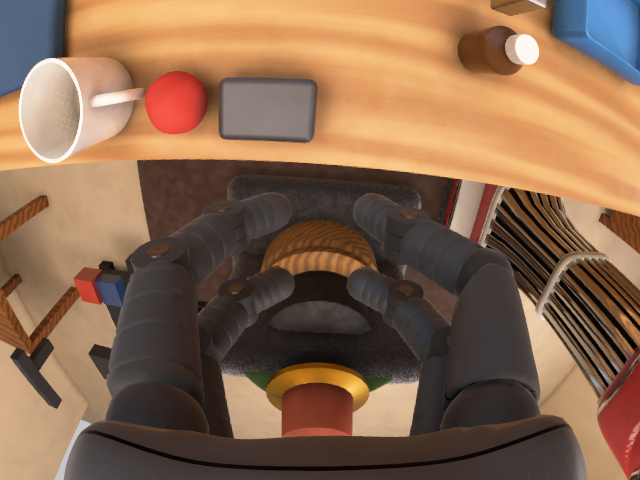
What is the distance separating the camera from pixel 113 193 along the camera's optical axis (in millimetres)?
1139

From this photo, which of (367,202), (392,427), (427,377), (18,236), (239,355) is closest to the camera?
(427,377)

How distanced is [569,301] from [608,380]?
0.745 feet

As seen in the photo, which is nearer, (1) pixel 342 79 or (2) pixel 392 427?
(1) pixel 342 79

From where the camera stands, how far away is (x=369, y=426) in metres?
2.08

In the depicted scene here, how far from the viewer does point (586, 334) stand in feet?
1.63

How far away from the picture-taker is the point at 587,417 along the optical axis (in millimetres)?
1517

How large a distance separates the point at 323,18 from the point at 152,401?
0.32m

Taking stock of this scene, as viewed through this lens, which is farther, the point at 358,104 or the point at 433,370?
the point at 358,104

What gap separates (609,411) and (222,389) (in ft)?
2.38

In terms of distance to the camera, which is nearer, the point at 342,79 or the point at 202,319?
the point at 202,319

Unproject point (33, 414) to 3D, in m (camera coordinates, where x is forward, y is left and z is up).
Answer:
(1.442, 2.405, -1.465)

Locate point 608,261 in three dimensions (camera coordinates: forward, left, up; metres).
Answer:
(0.585, -0.810, -0.060)

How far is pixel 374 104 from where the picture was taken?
0.29 m

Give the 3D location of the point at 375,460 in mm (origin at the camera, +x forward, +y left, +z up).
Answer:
(29, -6, -25)

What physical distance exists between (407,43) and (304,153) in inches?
6.27

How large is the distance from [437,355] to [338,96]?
0.26 meters

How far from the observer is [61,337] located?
5.571ft

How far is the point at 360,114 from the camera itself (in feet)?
0.96

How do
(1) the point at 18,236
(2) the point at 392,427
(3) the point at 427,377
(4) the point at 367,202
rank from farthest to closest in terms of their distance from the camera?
1. (2) the point at 392,427
2. (1) the point at 18,236
3. (4) the point at 367,202
4. (3) the point at 427,377

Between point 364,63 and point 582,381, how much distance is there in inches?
115.93

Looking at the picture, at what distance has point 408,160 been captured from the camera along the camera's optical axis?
1.033 feet

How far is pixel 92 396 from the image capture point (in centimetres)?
214.3
